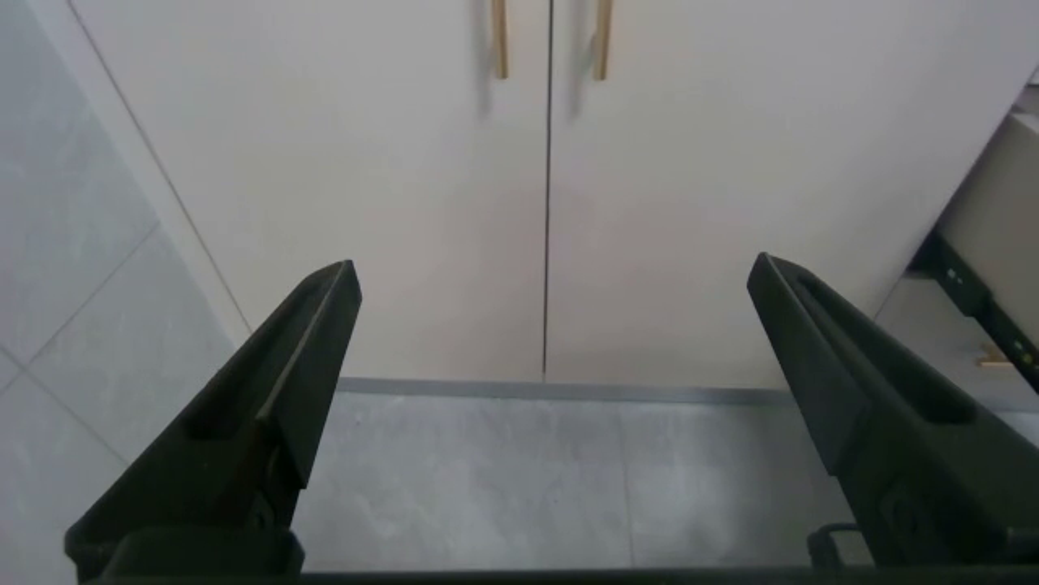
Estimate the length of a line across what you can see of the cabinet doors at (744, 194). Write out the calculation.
Actual size ≈ 37.4 cm
Edges: (551, 194), (950, 194)
Size in pixels = 950 - 551 = 399 px
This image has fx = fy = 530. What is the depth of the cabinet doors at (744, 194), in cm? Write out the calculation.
Depth = focal length × actual size / size in pixels = 530 × 37.4 / 399 = 49.7 cm
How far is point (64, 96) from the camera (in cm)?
46.1
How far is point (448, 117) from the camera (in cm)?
46.5
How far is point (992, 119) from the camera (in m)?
0.430
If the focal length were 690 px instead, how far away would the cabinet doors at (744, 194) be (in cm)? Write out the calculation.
Depth = focal length × actual size / size in pixels = 690 × 37.4 / 399 = 64.7 cm
